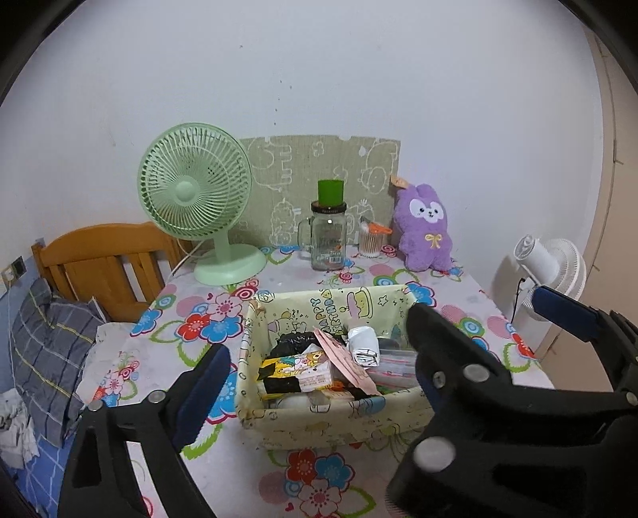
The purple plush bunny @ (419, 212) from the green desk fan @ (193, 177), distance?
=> 0.462 meters
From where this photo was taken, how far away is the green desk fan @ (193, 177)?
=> 0.324 meters
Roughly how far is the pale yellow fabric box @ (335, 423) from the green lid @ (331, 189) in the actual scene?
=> 0.399 meters
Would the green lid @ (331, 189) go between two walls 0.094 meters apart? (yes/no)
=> yes
